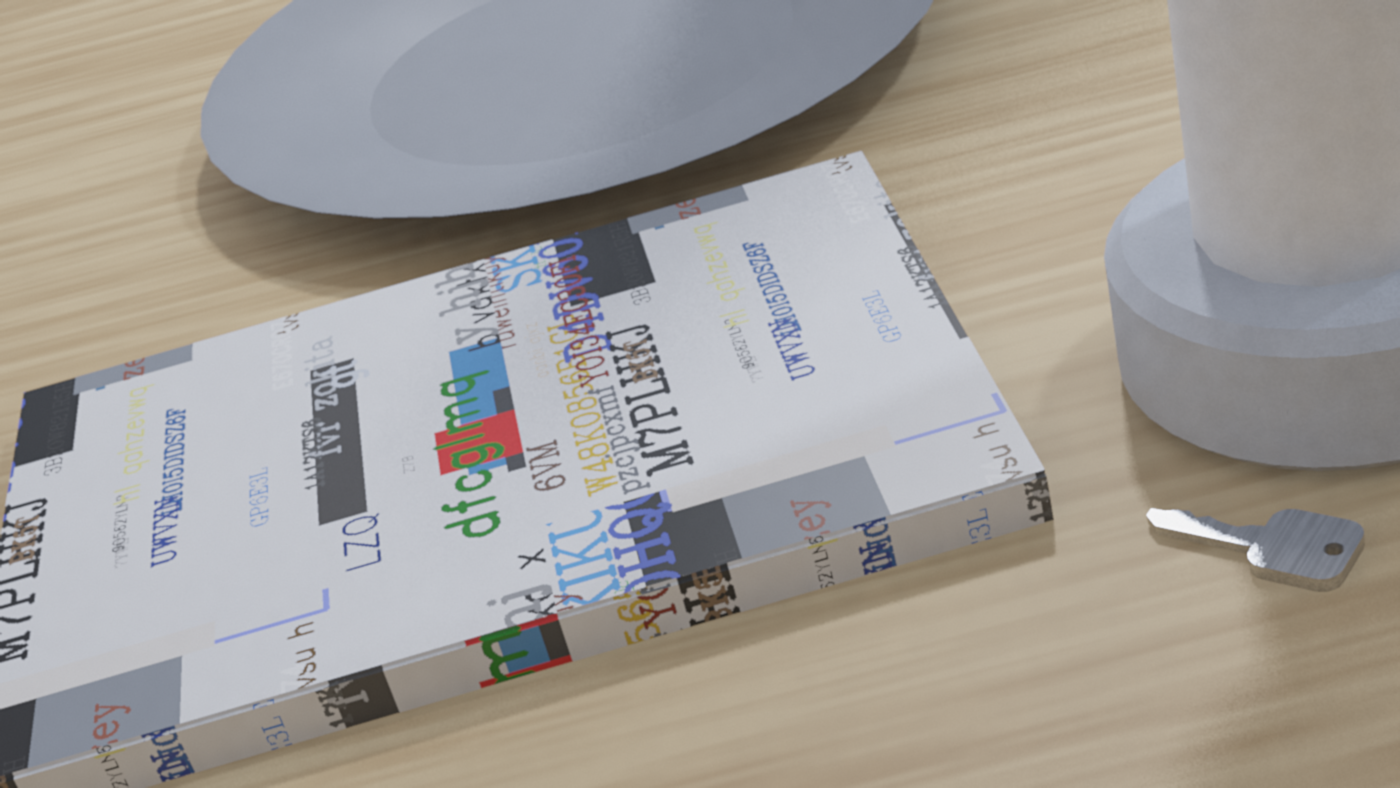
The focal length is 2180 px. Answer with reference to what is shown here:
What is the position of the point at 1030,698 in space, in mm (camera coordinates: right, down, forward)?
(62, 57, 409)

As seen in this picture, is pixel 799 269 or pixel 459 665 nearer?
pixel 459 665

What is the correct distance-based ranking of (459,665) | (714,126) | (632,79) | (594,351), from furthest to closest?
(632,79)
(714,126)
(594,351)
(459,665)

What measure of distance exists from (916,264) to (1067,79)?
0.12m

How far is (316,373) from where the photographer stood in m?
0.54

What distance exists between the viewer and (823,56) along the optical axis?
2.067 feet

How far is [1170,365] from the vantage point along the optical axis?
0.45m

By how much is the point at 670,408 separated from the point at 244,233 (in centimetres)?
20.4

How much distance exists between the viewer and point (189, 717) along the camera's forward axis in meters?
0.44

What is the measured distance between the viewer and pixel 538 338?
0.53 metres

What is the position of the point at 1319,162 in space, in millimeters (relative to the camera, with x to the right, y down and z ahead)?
(120, -45, 422)

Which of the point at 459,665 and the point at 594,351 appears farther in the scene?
the point at 594,351

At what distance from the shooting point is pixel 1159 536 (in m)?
0.44

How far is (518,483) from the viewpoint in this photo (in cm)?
48.3

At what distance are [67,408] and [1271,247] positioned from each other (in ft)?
0.99

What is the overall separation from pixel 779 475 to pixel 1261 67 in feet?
0.43

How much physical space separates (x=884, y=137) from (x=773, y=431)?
0.15 meters

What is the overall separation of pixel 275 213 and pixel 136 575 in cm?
19.0

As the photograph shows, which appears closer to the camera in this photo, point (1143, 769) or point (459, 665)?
point (1143, 769)

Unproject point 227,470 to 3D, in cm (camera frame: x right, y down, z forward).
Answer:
(-11.2, 1.8, 51.4)

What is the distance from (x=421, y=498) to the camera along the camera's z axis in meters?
0.49

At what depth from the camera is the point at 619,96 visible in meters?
0.66

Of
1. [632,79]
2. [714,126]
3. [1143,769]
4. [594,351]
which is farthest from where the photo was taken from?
[632,79]
